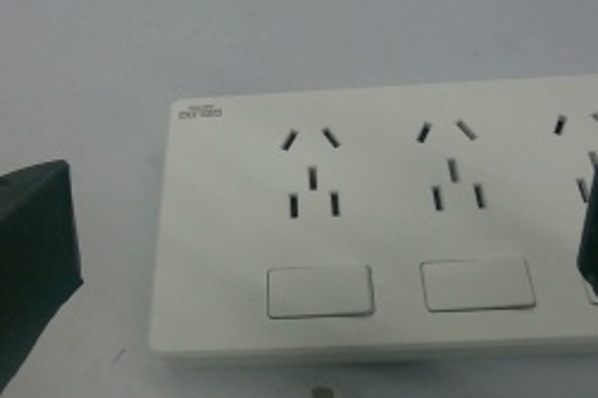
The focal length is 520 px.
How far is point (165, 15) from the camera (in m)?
0.24
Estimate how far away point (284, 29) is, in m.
0.23
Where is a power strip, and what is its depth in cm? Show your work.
Position in the image: (372, 210)
Edge pixels: (460, 85), (475, 352)
Apparent size = √((475 - 460)² + (352 - 85)²) = 267 px
Physical size ≈ 8.6 cm
Depth = focal length × physical size / apparent size = 520 × 8.6 / 267 = 16.7 cm
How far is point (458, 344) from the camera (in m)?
0.14
